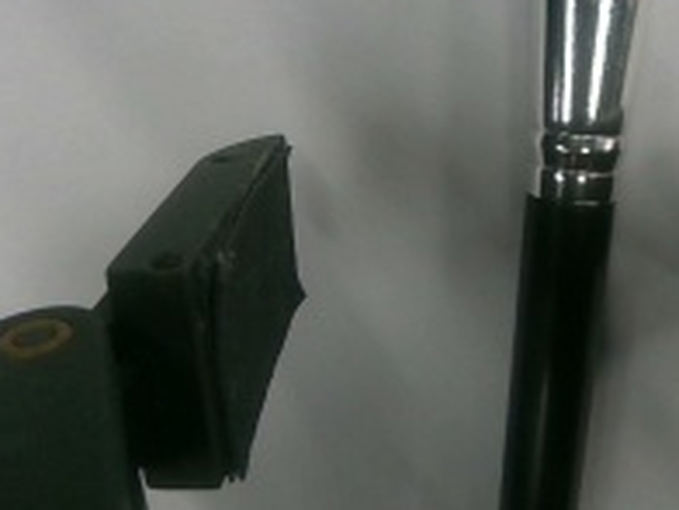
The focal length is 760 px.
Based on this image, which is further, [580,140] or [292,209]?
[292,209]

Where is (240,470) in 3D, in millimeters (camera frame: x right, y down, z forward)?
(-9, 21, 76)

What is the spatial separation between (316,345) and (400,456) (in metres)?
0.022

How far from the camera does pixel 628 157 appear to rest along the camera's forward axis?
99 millimetres

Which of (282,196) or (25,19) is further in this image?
(25,19)

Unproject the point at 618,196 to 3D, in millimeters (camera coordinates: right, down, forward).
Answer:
(39, -8, 101)

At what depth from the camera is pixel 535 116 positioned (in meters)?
0.094

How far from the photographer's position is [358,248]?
11.3 cm

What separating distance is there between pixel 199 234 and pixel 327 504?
70 mm

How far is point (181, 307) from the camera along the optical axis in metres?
0.068

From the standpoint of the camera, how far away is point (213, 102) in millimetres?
113

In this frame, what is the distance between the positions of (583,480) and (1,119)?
0.346 ft

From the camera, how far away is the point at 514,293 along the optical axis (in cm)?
10.9

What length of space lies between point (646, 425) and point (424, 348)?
1.39 inches

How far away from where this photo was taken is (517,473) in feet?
0.349

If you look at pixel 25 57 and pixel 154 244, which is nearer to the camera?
pixel 154 244

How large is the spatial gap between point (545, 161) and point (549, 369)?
0.093 feet

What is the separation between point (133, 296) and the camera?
69mm

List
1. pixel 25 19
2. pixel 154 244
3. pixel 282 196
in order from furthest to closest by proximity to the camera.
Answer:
pixel 25 19 > pixel 282 196 > pixel 154 244

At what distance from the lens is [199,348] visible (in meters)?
0.069

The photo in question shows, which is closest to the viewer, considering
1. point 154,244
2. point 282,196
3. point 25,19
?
point 154,244

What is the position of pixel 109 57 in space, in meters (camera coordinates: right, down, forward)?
(-0.033, -0.029, 0.115)
